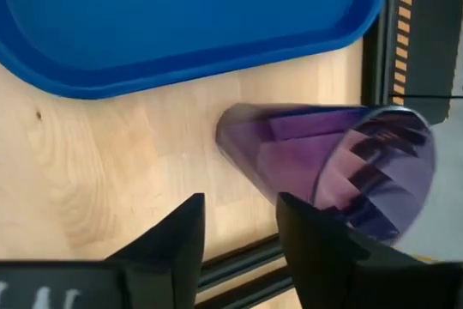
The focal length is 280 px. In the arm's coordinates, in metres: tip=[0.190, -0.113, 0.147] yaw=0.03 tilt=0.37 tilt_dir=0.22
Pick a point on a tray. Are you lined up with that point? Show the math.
Tray: at (94, 50)
Going straight down, the gripper lands at: (163, 130)
Offset right in the image ≈ -0.049 m
Offset up in the image ≈ 0.066 m
Image right, in the arm's axes = (cos(yaw), sin(yaw)) = (cos(0.03), sin(0.03)) = (1.000, 0.030)
Image up, in the arm's axes = (-sin(yaw), cos(yaw)) = (-0.030, 1.000)
Move = offset right × image right + offset up × image up = -0.049 × (1.000, 0.030) + 0.066 × (-0.030, 1.000) = (-0.051, 0.065) m
New position = tip + move = (0.190, -0.113) + (-0.051, 0.065) = (0.139, -0.048) m
Length of the move = √((-0.051)² + 0.065²) = 0.083 m
Lined up (within 0.02 m)? 0.083 ≥ 0.02, so no
